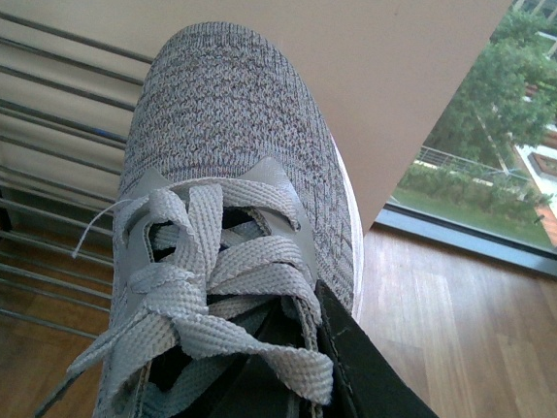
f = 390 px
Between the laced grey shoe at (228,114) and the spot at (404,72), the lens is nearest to the laced grey shoe at (228,114).
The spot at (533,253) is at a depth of 1.31 m.
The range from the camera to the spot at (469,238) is 1.26 m.
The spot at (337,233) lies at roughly 0.12 m from the camera.
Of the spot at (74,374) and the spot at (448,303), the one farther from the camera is the spot at (448,303).
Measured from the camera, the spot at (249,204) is 0.09 m away.
